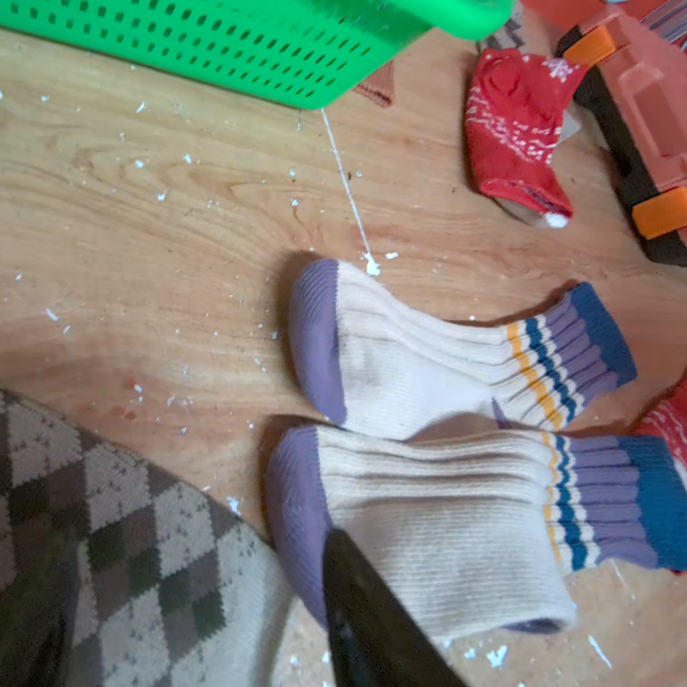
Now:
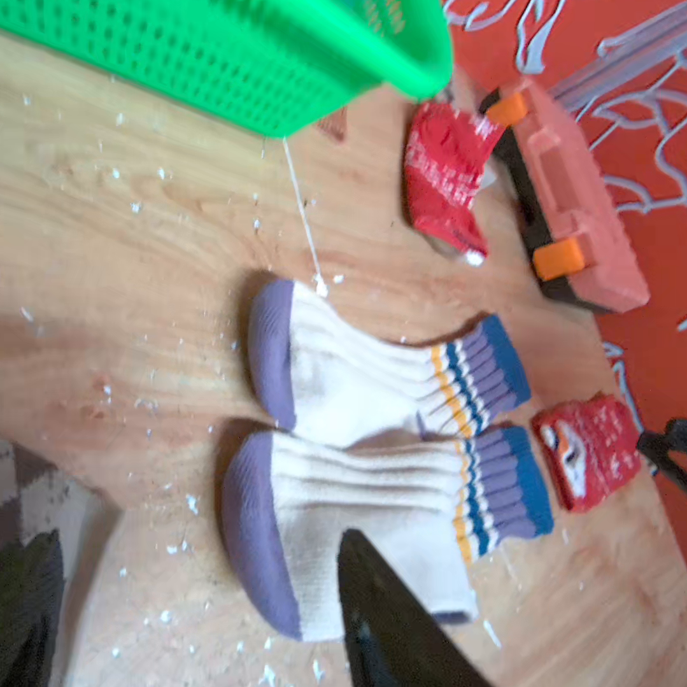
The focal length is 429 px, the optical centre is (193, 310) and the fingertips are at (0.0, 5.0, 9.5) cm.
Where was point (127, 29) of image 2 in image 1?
[138, 9]
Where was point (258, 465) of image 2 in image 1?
[301, 461]
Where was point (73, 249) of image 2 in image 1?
[97, 244]
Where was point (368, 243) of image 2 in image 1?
[425, 214]
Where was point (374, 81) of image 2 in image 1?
[420, 29]
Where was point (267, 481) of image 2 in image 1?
[315, 478]
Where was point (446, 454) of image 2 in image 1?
[532, 442]
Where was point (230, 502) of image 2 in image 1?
[274, 501]
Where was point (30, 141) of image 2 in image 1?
[50, 139]
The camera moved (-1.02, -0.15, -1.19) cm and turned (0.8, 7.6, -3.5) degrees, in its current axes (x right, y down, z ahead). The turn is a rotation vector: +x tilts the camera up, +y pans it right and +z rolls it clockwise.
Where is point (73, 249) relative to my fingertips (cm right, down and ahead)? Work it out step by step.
Match in image 1: (97, 244)
Lens distortion: small
With the camera's turn undone = (97, 244) rotated by (-0.8, -7.6, 3.5) degrees = (40, 240)
Disparity in x = 40 - 73 = -33 px
Pixels from centre = 40 - 193 = -153 px
Depth = (focal length * move right - pixels from centre * move ahead) / disparity = (429 * (-1.02) - (-153) * (-1.19)) / (-33) = (-437.58 - 182.07) / (-33) = -619.65 / (-33) = 18.8 cm
Right of the camera ~ -5.3 cm
Down from the camera ~ -2.5 cm
Offset = (right, down, depth) - fingertips = (-5.3, -2.5, 18.8) - (0.0, 5.0, 9.5) = (-5.3, -7.5, 9.3) cm
Would closing now pinch that exact spot? no
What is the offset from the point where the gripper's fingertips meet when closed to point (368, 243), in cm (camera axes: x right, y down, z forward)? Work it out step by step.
Match in image 1: (425, 214)
Lens distortion: small
With the camera's turn undone = (425, 214) rotated by (-0.8, -7.6, 3.5) degrees = (360, 238)
Disparity in x = 360 - 368 = -8 px, too small to triangulate
Estimated depth ~ 31.3 cm
Right of the camera ~ 12.7 cm
Down from the camera ~ -4.6 cm
Offset = (right, down, depth) - fingertips = (12.7, -4.6, 31.3) - (0.0, 5.0, 9.5) = (12.7, -9.6, 21.8) cm
Would closing now pinch that exact spot? no
